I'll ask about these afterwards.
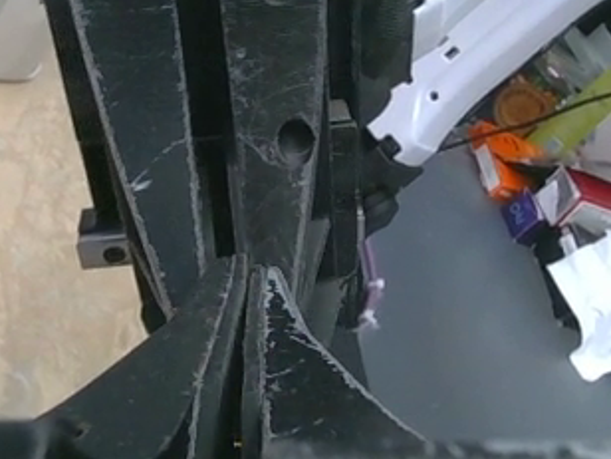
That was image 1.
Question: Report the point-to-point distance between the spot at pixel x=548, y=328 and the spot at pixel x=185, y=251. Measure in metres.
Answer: 0.683

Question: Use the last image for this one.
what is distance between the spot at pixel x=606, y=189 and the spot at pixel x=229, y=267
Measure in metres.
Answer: 0.786

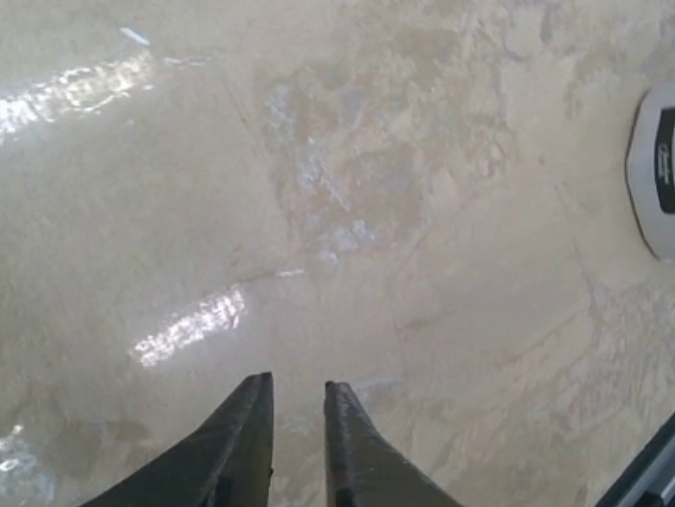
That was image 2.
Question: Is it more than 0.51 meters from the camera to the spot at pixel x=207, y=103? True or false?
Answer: false

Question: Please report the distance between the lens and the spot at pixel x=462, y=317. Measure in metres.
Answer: 0.313

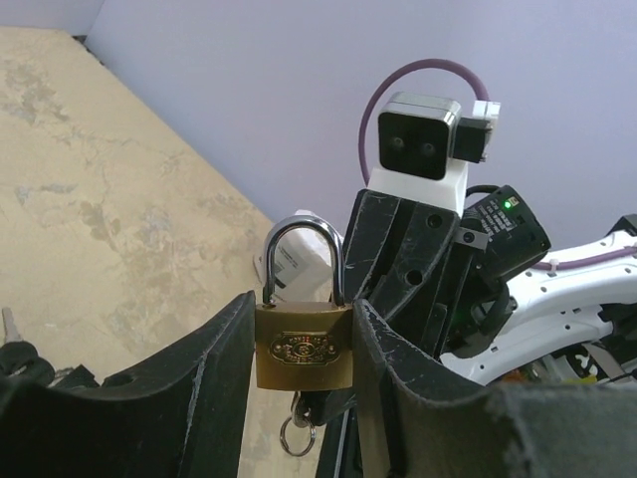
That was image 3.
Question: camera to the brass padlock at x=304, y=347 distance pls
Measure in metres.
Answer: 0.143

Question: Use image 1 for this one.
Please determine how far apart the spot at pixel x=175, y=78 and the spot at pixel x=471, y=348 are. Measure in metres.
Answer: 0.561

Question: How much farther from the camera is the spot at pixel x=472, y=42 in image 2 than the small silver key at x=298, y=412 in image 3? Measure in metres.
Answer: 0.160

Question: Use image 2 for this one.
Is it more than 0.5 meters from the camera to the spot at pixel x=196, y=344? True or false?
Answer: false

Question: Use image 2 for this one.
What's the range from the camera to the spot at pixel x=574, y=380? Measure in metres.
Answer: 0.371

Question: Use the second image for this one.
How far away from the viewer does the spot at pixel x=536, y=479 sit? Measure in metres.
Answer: 0.353

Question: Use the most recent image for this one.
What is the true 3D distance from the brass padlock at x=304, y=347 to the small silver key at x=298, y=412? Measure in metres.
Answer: 0.030

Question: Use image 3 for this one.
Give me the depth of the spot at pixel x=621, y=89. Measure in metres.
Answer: 0.579

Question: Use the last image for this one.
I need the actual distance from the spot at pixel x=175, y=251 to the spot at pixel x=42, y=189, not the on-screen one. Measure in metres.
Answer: 0.163

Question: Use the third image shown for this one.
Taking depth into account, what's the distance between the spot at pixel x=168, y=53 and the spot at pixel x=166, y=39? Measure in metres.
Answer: 0.023

